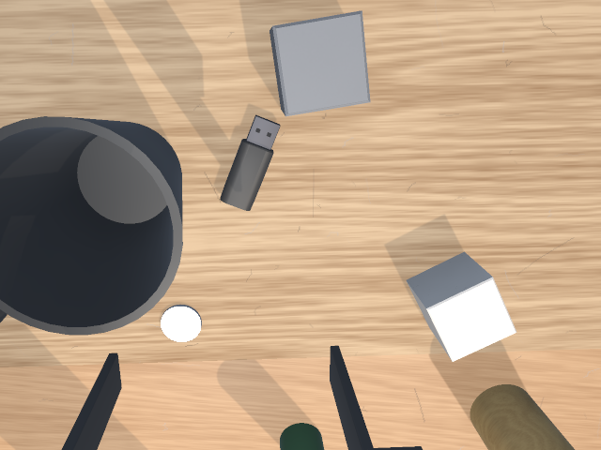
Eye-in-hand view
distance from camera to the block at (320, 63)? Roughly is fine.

approx. 0.19 metres

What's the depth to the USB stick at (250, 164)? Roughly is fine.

approx. 0.22 metres

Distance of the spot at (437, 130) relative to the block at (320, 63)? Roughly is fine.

approx. 0.08 metres

